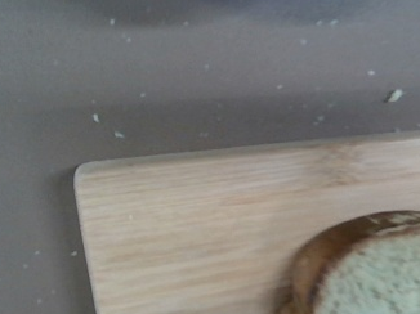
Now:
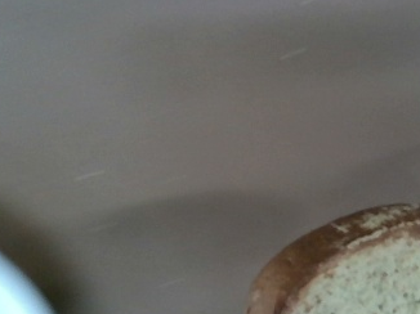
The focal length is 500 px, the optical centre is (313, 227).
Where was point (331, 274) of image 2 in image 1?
moved
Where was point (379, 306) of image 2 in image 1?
moved
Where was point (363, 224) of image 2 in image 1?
moved
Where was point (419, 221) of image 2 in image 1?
moved
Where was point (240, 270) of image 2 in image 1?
out of view
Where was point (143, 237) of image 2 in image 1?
out of view
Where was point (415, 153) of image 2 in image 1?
out of view
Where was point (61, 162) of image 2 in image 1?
out of view
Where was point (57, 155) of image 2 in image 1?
out of view
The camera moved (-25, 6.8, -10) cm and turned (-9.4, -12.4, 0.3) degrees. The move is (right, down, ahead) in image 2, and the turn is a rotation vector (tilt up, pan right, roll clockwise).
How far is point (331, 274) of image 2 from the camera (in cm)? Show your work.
In image 1: it moved, so can't triangulate
Depth ≈ 15.6 cm
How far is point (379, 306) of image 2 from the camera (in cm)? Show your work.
In image 1: it moved, so can't triangulate
Depth ≈ 17.1 cm
